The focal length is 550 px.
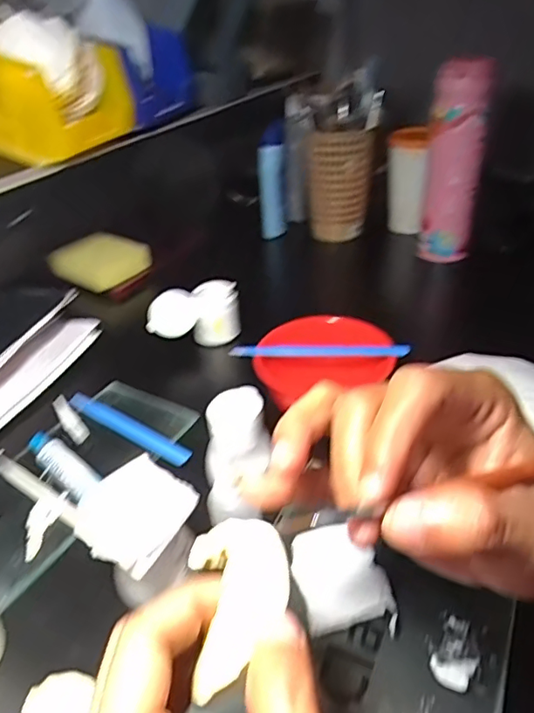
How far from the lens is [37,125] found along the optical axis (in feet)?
1.519

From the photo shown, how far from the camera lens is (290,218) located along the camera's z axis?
81.1 centimetres

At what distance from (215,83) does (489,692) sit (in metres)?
0.781

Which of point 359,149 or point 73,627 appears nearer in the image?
point 73,627

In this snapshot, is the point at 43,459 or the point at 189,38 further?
the point at 189,38

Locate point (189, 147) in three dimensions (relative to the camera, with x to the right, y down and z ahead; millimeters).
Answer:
(-113, -307, 806)

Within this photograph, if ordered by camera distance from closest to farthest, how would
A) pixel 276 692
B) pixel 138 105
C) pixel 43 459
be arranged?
1. pixel 276 692
2. pixel 43 459
3. pixel 138 105

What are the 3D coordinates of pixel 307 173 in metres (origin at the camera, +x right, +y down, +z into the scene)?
(0.054, -0.243, 0.728)

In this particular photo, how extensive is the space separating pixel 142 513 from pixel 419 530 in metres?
0.176

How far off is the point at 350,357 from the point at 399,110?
56.8 cm

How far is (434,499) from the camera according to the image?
18.9cm

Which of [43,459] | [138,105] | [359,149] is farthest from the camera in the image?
[359,149]

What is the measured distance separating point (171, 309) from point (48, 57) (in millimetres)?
231

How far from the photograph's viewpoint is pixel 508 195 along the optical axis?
679 mm

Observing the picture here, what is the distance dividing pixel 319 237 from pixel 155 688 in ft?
2.133

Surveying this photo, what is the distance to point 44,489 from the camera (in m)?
0.402

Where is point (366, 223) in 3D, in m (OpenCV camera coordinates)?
(0.135, -0.179, 0.740)

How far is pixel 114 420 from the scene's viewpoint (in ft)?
1.518

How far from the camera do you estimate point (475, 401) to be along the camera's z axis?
209mm

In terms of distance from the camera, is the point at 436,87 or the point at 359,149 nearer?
the point at 436,87

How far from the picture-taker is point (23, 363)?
1.708ft

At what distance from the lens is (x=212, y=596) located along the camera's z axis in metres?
0.202

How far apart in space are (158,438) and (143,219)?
0.507 metres
